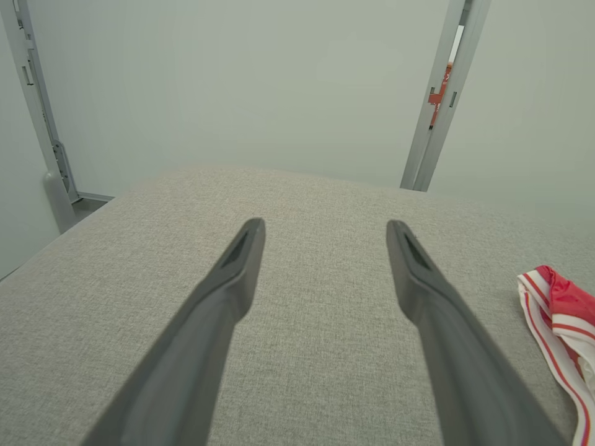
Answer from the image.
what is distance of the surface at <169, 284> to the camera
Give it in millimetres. Estimated at 274 millimetres.
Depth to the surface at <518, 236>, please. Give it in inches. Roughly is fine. That's 15 inches.
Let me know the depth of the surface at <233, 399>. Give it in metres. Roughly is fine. Looks like 0.20 metres.
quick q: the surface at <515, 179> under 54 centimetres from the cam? no
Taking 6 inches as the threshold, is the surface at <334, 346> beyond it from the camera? yes
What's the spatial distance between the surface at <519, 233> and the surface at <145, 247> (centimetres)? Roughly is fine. About 46 centimetres, straight-line.
